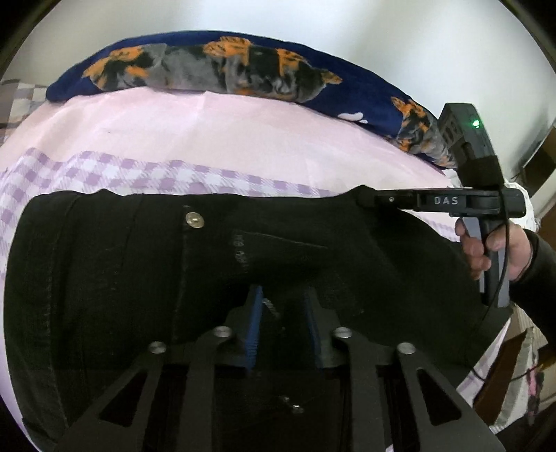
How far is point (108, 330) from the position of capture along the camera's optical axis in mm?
66

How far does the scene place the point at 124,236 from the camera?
0.274 ft

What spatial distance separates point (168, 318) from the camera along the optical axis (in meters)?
0.085

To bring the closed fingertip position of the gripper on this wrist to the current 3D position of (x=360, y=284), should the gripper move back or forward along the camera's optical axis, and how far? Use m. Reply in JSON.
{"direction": "forward", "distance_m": 0.022}

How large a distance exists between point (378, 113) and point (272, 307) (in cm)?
43.1

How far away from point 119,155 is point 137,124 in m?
0.061

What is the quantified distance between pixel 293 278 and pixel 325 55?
0.400 metres

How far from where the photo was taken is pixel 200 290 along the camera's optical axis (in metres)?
0.098

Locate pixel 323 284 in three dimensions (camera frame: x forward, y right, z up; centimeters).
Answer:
(13.9, 2.9, -3.3)

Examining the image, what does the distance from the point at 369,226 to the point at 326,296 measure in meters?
0.096

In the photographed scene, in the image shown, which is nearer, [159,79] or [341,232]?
[341,232]

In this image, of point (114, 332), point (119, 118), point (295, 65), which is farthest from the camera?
point (295, 65)

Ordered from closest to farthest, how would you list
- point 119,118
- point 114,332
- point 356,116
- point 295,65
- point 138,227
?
point 114,332
point 138,227
point 119,118
point 295,65
point 356,116

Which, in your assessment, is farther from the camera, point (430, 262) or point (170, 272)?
point (430, 262)

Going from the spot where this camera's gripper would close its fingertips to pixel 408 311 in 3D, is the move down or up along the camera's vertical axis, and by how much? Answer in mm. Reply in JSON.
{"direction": "down", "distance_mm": 32}

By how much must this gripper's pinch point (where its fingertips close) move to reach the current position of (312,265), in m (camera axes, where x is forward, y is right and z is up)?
(0.010, 0.022, 0.015)

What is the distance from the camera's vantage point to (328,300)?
13.5 cm

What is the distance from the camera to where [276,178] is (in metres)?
0.210

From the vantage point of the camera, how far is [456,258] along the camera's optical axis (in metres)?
0.222

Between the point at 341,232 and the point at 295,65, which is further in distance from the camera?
the point at 295,65

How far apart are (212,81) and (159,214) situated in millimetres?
282

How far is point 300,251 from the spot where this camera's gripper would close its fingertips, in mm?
30

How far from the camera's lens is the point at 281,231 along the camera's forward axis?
0.460ft

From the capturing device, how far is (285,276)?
128 millimetres

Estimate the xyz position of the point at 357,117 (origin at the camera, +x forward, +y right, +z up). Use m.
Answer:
(0.366, 0.156, 0.239)

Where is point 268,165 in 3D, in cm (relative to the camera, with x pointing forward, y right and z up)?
(21.7, -1.2, 7.4)
